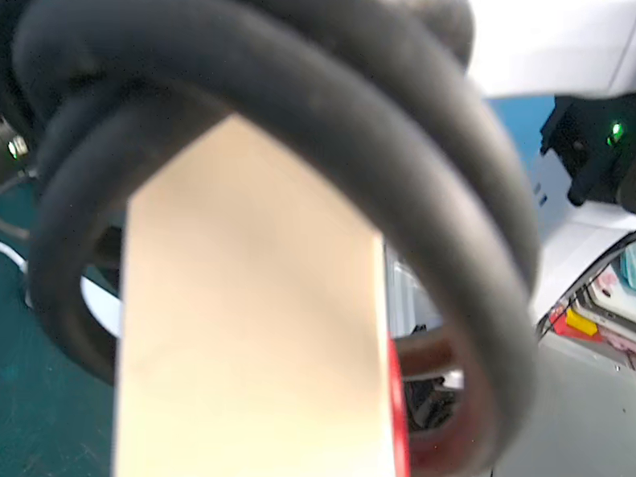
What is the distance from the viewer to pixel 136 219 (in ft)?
0.199

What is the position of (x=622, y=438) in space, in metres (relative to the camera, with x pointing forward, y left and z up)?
(0.795, -0.427, -0.270)

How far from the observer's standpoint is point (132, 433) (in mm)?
55

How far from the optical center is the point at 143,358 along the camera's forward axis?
0.188 feet

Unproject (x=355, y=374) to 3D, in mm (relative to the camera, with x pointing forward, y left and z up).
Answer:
(60, -4, -14)

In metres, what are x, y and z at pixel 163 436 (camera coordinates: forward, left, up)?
(0.055, 0.017, -0.020)

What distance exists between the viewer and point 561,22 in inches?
10.78

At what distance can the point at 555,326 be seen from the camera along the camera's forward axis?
2.913 feet

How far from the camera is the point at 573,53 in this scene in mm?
286

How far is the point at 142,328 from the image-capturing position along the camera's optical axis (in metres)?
0.058

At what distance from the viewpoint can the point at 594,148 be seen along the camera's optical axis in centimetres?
35.1

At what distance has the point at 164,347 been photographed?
0.058m
